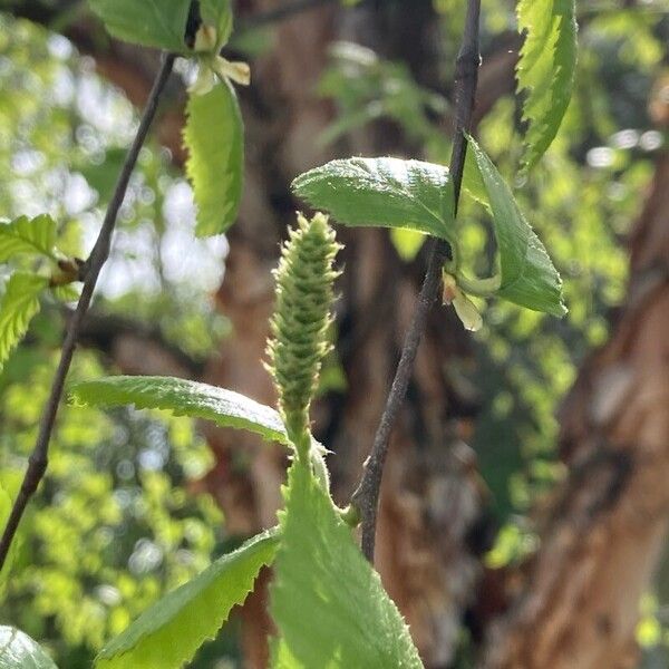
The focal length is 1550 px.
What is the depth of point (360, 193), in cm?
17.0
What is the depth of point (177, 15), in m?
0.209
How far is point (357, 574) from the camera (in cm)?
14.5
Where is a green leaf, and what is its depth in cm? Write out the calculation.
Location: (183, 403)
Edges: (76, 385), (281, 420)
Size in pixels = √((281 - 76)² + (420 - 385)²) = 208 px
Real size ≈ 2.4 cm
Depth = focal length · real size / size in pixels = 1550 · 2.4 / 208 = 17.9 cm
